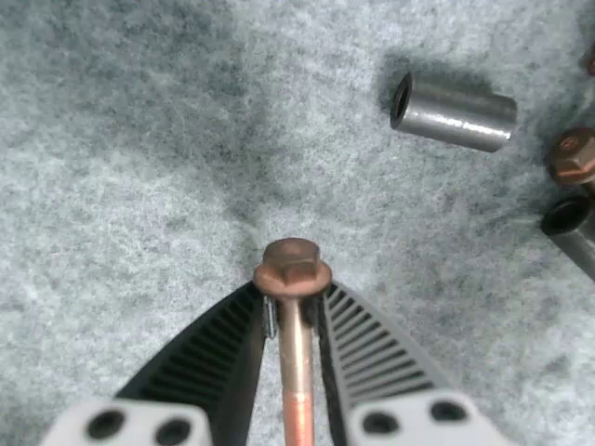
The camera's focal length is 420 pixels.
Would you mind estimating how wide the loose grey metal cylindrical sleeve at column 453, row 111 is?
1.5 cm.
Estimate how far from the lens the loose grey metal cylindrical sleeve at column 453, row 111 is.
12.6 cm.
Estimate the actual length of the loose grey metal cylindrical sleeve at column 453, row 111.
3.7 cm.
